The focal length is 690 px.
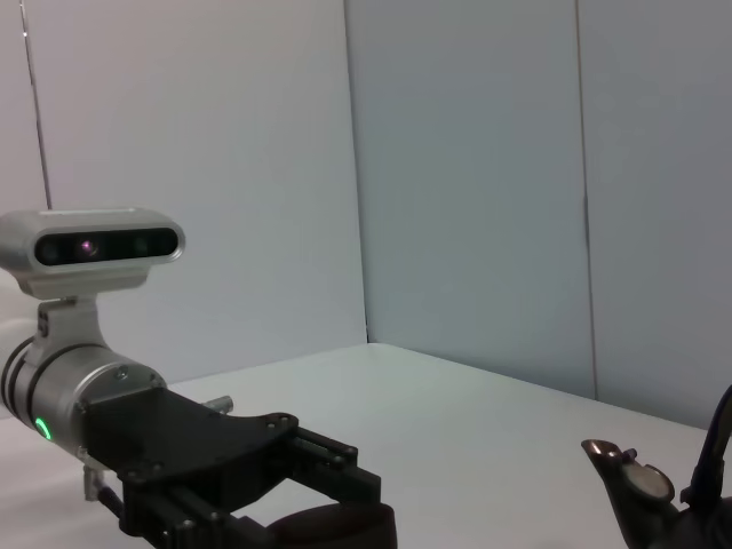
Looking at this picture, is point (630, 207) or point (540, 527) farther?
point (630, 207)

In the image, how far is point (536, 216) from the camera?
29.16 inches

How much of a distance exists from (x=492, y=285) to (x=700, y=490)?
53.6 cm

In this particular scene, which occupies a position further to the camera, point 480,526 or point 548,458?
point 548,458

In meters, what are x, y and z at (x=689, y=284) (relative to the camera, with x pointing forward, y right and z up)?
(0.613, 0.277, -0.007)

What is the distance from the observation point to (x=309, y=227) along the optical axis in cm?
95.5

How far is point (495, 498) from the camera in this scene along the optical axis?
0.491m

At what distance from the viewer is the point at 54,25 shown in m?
0.758

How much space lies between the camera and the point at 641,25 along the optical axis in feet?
2.007

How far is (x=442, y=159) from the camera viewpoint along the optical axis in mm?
847

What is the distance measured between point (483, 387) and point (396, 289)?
0.246m

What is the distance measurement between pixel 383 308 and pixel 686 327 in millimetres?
456

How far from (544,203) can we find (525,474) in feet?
1.018

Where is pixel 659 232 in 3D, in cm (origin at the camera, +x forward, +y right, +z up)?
(62.9, 25.7, 3.9)

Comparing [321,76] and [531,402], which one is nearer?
[531,402]

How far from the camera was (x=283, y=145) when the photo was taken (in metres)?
0.920

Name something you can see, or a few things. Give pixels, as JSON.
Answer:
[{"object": "teacup", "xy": [333, 530]}]

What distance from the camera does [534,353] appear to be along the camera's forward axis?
0.775 m
